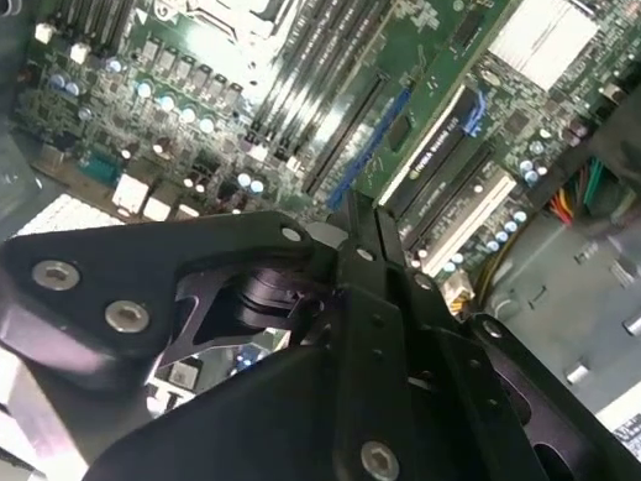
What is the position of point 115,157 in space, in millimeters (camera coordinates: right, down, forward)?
(-135, -55, 325)

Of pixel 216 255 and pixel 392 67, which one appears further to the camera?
pixel 392 67

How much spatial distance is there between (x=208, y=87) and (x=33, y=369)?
0.831 ft

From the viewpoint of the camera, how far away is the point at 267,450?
0.07 metres

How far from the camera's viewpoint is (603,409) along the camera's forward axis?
0.712 ft

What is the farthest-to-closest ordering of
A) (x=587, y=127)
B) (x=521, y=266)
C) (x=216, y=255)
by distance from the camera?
1. (x=521, y=266)
2. (x=587, y=127)
3. (x=216, y=255)

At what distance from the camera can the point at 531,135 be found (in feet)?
0.99

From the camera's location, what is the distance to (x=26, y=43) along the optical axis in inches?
11.39

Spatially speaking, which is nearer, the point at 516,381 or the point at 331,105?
the point at 516,381

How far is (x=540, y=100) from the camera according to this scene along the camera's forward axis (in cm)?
29.0

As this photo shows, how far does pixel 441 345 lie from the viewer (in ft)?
0.33

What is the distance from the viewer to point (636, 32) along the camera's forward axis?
26.8cm

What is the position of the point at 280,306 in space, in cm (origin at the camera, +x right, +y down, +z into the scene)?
(-0.9, 1.6, 11.7)

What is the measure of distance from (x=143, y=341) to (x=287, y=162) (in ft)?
0.83

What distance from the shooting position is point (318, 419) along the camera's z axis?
0.241 feet

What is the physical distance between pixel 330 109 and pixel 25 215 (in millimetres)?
183

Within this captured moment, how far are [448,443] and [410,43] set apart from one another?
0.25 metres

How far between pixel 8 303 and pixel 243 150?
0.776 feet

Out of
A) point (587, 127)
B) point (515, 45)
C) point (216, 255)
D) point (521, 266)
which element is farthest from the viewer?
point (521, 266)

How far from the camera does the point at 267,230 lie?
0.372 feet

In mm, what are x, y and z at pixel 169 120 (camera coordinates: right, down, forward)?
(-95, -75, 310)

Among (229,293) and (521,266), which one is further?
(521,266)

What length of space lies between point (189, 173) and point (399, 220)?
14.4 cm
